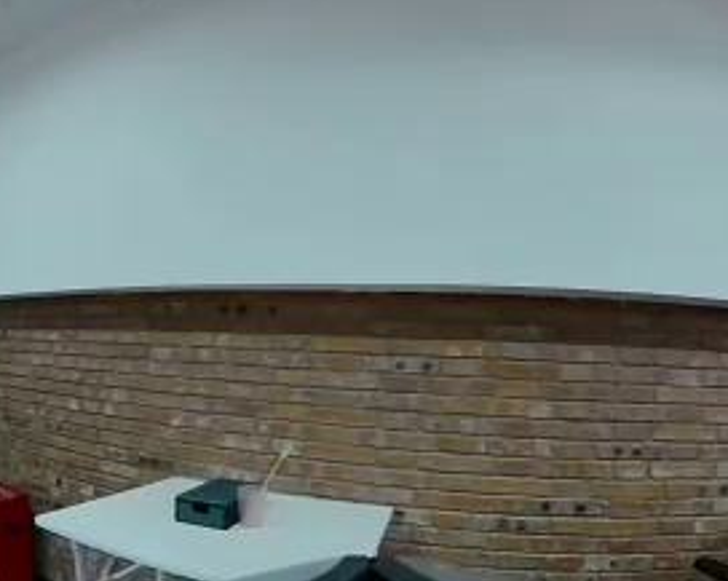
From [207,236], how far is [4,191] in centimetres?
139.3

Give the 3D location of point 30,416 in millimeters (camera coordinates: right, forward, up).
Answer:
(-1532, 1469, -516)

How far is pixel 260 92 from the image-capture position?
140.4 centimetres

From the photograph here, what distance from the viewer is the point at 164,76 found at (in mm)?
1547

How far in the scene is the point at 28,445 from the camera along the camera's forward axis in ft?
4.71

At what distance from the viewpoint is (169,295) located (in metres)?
1.44

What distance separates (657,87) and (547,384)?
1.04 meters

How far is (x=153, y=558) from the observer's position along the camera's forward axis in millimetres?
630

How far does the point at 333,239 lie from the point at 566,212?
672 millimetres

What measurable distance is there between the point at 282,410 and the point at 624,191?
1.24 metres

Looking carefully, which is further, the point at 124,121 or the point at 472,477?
the point at 124,121

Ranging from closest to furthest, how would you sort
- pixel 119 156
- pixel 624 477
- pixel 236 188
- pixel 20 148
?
pixel 624 477 → pixel 236 188 → pixel 119 156 → pixel 20 148

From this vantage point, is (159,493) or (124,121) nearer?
(159,493)

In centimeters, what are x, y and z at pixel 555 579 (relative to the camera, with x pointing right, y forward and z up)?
(58.7, 94.8, -84.1)

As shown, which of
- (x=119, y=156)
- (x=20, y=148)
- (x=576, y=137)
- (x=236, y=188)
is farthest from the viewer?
(x=20, y=148)

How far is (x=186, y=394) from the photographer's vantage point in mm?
1330

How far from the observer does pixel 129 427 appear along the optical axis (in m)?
1.35

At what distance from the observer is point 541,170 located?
1136 mm

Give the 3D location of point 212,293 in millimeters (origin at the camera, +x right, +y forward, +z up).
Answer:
(-540, 1404, 0)

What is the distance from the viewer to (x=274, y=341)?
1313 millimetres

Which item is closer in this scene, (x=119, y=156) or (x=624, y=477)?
(x=624, y=477)

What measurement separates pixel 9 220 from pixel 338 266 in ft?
5.56

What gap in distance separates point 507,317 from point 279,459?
846 millimetres
